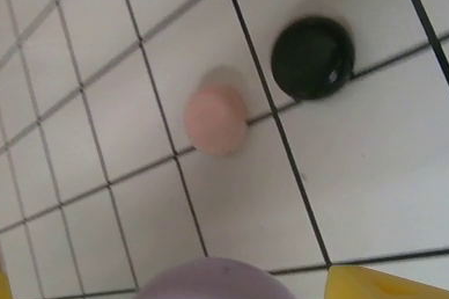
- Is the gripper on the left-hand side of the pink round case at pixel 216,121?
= Yes.
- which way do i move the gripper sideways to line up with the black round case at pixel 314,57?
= right
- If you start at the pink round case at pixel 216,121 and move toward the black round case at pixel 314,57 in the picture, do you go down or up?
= up
